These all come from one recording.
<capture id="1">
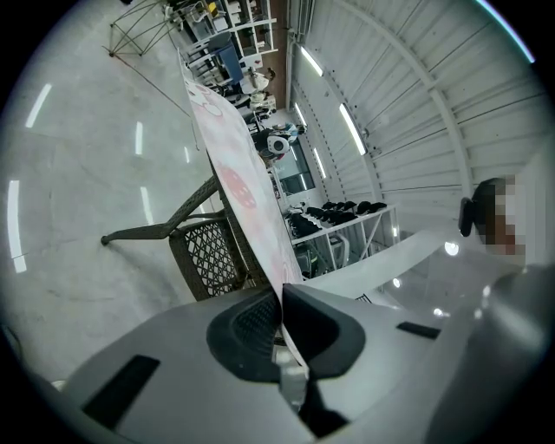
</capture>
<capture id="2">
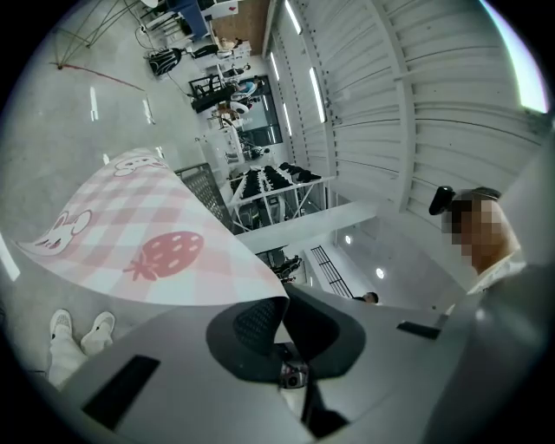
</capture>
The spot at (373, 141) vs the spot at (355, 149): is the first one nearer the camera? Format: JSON {"answer": true}
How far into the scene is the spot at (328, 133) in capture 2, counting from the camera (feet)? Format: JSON {"answer_ft": 8.1}
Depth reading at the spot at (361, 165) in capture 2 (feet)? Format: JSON {"answer_ft": 7.1}
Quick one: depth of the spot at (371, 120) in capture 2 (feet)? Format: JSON {"answer_ft": 4.9}
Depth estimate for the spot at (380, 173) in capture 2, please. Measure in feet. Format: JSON {"answer_ft": 6.0}
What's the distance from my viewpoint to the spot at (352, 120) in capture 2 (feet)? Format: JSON {"answer_ft": 6.1}
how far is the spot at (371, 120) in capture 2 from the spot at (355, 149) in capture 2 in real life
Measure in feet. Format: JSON {"answer_ft": 2.2}
